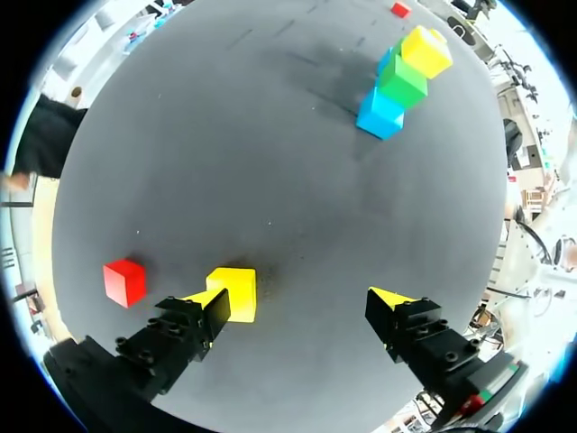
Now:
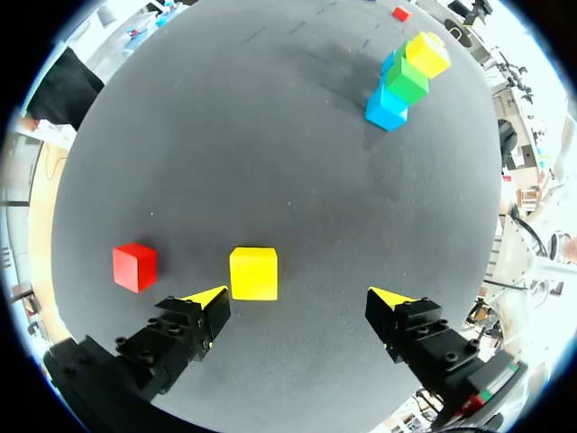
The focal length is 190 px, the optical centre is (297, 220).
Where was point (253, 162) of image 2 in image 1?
[236, 178]
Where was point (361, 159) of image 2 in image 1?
[352, 170]
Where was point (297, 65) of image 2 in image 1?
[284, 69]
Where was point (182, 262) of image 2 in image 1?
[169, 278]
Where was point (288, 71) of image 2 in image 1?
[275, 77]
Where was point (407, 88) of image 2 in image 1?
[403, 91]
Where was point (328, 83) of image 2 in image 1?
[317, 88]
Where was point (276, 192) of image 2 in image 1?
[259, 209]
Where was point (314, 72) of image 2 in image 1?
[302, 76]
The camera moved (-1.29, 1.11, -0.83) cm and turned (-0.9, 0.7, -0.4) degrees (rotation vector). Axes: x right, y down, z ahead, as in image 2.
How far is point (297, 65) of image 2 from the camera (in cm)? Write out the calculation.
Match in image 1: (284, 69)
Lens distortion: too large to triangulate
Depth by eye: about 14.4 cm
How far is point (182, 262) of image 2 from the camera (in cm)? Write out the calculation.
Match in image 1: (169, 278)
Lens distortion: too large to triangulate
Depth by eye: about 13.3 cm
